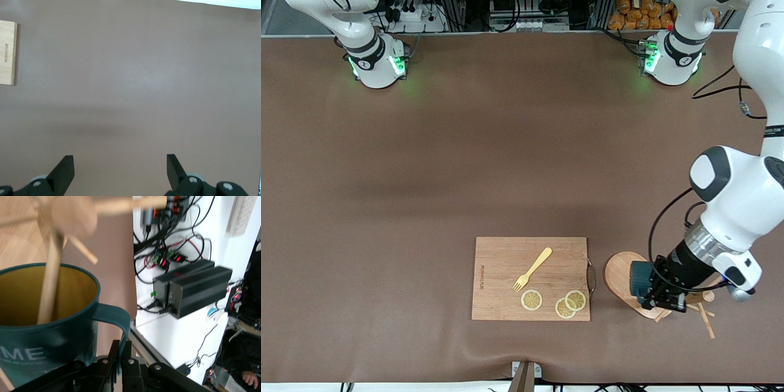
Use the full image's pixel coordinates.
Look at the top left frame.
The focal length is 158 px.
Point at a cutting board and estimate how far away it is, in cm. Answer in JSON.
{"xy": [8, 53], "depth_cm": 59.6}
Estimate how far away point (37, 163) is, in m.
0.637
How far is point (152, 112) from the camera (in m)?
0.643
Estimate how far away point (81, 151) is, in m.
0.641
